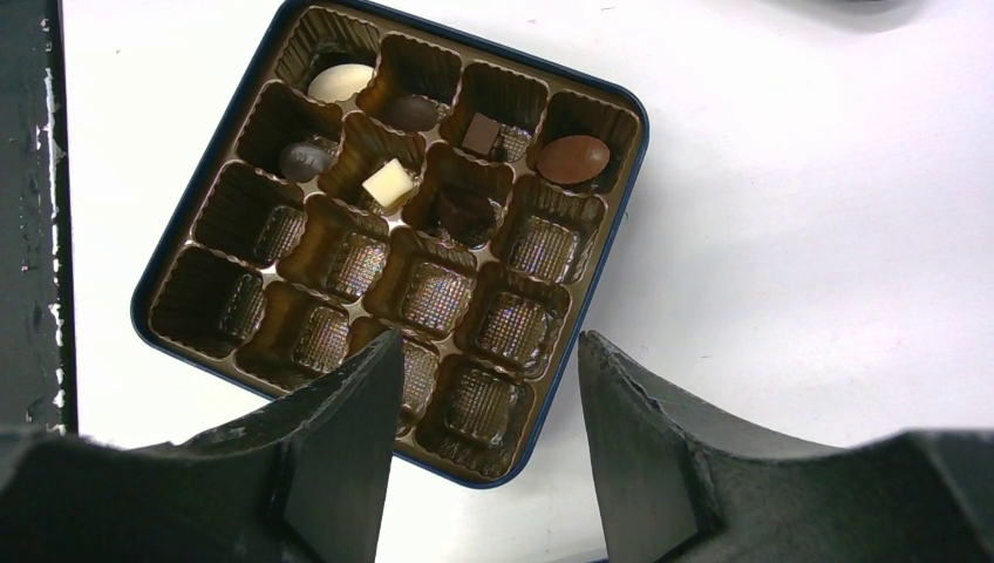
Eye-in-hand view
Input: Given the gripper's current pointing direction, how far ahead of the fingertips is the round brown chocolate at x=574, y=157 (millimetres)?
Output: 129
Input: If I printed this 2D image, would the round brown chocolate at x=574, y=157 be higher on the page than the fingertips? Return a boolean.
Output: true
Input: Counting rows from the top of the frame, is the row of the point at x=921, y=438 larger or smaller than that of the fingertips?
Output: larger
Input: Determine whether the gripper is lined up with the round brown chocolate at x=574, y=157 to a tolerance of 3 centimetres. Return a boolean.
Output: false
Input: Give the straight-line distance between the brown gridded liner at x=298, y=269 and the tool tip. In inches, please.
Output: 5.2
